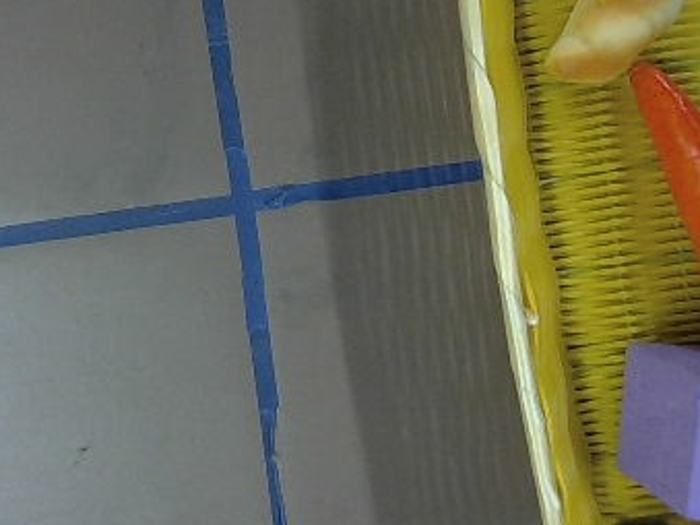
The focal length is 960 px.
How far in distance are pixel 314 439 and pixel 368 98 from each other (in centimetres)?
16.6

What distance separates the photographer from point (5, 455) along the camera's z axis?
45.9cm

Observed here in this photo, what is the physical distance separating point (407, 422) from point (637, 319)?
0.118 meters

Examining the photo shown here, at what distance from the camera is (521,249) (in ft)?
1.326

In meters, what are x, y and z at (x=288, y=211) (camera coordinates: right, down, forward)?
(-0.029, -0.024, 0.454)

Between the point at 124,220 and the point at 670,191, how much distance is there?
255 millimetres

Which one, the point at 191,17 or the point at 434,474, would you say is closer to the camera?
the point at 191,17

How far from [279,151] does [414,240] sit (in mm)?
77

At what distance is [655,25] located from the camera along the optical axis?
0.422m

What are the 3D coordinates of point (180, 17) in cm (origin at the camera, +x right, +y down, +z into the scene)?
(-7.8, -11.4, 43.5)

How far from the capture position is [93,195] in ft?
1.456

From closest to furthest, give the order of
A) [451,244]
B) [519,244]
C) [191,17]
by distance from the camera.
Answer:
[519,244]
[191,17]
[451,244]

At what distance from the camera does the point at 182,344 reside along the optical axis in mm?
459

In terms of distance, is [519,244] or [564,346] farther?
[564,346]

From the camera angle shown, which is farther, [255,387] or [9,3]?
[255,387]

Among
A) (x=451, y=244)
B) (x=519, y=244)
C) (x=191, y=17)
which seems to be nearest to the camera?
(x=519, y=244)

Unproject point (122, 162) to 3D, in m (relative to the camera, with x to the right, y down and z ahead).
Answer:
(-0.107, -0.047, 0.443)

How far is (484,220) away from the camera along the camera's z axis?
465 millimetres

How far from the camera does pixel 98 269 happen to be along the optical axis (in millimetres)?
449

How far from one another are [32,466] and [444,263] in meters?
0.223

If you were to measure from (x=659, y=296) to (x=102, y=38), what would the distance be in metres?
0.288

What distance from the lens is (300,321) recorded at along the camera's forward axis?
18.24 inches

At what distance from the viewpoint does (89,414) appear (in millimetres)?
460
